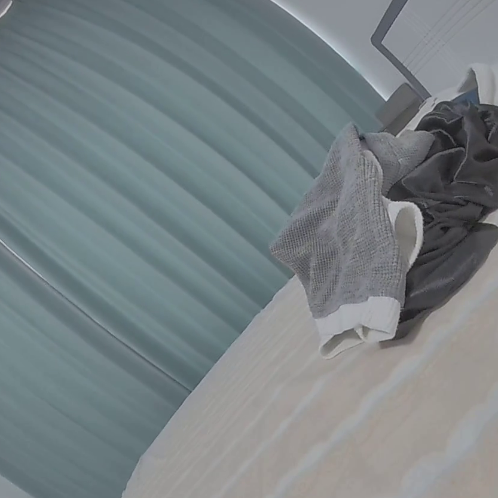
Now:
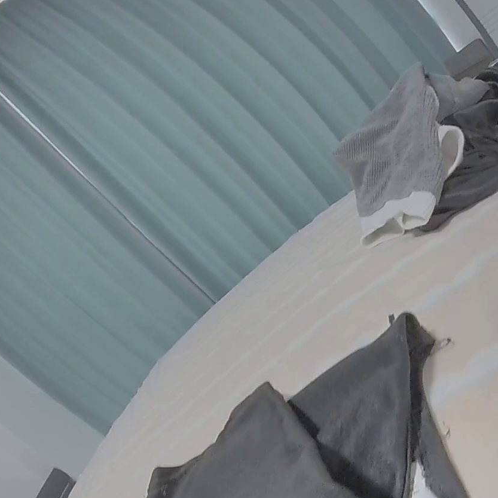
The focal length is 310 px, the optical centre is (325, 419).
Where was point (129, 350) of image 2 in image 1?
[109, 445]
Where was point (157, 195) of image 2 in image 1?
[115, 288]
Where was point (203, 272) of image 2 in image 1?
[171, 360]
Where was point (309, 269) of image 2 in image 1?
[269, 378]
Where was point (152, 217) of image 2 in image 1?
[113, 311]
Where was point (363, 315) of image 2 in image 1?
[333, 491]
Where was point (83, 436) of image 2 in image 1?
out of view
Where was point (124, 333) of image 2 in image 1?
[101, 429]
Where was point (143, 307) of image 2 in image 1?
[117, 402]
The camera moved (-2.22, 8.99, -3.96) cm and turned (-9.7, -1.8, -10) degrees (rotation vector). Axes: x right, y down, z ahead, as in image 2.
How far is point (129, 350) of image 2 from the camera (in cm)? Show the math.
In image 1: (109, 445)
Lens distortion: too large to triangulate
Depth by eye ≈ 184.1 cm
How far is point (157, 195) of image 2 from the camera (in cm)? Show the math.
In image 1: (115, 288)
Lens distortion: too large to triangulate
Depth by eye ≈ 121.7 cm
